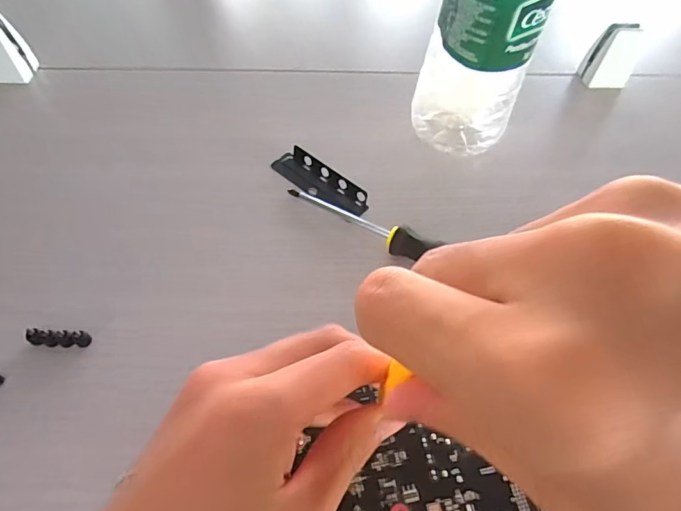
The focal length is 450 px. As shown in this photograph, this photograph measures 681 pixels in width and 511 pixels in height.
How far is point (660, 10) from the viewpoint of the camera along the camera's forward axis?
0.594 m

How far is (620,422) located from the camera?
0.217 ft

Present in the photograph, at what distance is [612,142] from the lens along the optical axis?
46.4cm

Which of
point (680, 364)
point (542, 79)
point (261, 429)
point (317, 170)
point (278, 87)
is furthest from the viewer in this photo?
point (542, 79)

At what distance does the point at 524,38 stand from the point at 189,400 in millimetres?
311

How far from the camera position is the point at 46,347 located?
0.295 m

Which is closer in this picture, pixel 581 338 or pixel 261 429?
pixel 581 338

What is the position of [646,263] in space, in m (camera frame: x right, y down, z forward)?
(0.048, 0.001, 0.070)

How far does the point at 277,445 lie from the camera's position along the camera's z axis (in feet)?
0.456

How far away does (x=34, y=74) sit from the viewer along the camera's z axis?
0.463 m

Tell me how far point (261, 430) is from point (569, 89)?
19.77 inches

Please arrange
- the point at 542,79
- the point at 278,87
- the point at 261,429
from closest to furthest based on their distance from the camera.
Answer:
the point at 261,429 → the point at 278,87 → the point at 542,79

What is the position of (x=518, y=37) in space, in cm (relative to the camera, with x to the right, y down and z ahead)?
(12.2, -14.9, 30.9)

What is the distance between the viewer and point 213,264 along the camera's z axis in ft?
1.094

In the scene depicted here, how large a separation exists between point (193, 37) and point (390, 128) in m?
0.254

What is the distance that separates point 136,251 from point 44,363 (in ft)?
0.316

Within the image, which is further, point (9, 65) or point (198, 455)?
point (9, 65)

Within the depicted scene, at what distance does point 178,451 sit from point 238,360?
37 mm

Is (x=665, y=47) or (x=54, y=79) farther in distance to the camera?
(x=665, y=47)

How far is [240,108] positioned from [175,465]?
0.365 meters

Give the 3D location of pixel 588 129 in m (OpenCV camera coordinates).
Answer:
(0.255, -0.130, 0.463)

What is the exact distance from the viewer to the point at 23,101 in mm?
455

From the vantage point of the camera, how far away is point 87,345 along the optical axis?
0.976ft
